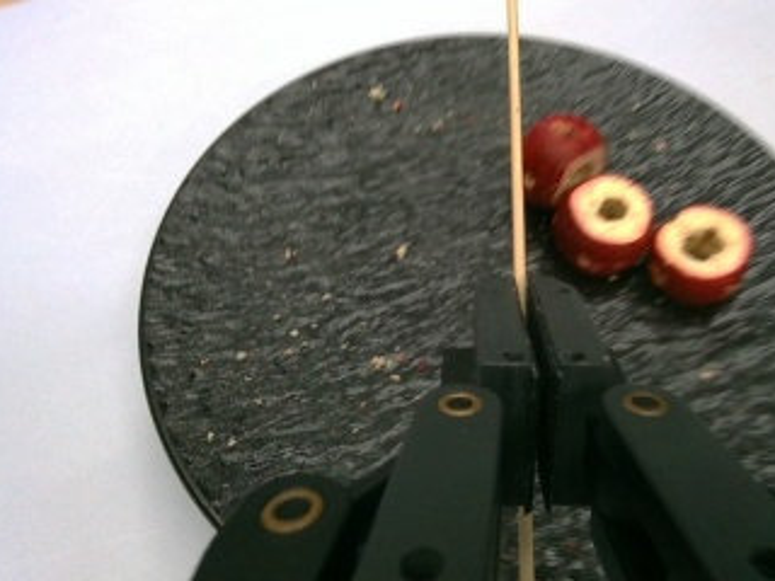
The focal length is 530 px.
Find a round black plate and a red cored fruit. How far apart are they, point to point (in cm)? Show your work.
Round black plate: pixel (301, 323), depth ≈ 15.1 cm
Red cored fruit: pixel (701, 257), depth ≈ 16.3 cm
Difference in the image plane ≈ 12.2 cm
Depth difference = 16.3 − 15.1 = 1.2 cm
Distance = √(difference in the image plane² + depth difference²) = √(12.2² + 1.2²) = 12.3 cm
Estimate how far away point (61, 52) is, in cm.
22.6
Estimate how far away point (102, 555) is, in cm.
13.0
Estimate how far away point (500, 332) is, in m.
0.09
